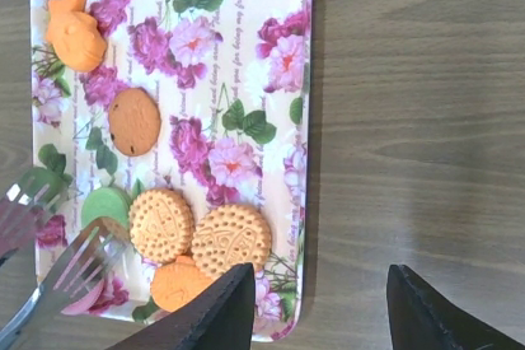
how far the green cookie near (111, 203) from gripper fingers
A: 33.7 centimetres
B: 23.4 centimetres
C: 16.3 centimetres
D: 48.4 centimetres
B

What advance is still needed to bring the fingertips level with the tray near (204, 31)?
A: 21.2 centimetres
B: 2.4 centimetres
C: 4.9 centimetres
D: 10.2 centimetres
A

